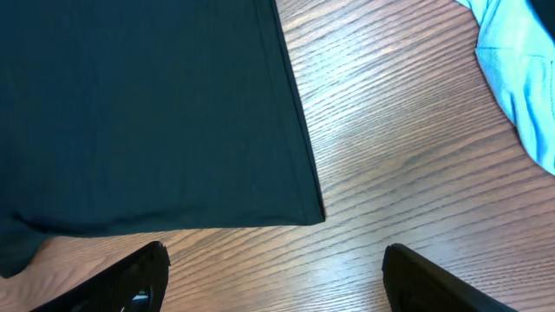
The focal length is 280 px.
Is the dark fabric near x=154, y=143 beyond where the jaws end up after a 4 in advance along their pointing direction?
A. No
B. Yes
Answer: B
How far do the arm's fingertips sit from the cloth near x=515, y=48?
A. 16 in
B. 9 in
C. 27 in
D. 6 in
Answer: B
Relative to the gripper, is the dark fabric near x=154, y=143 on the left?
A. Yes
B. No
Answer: A
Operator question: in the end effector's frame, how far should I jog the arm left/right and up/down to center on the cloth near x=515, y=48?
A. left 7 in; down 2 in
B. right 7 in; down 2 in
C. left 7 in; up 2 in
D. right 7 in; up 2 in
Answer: D
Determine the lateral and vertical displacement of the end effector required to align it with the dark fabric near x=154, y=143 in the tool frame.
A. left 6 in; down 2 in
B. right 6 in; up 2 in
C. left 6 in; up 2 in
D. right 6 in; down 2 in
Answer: A
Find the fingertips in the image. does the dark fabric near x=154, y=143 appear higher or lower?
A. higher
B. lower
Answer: A
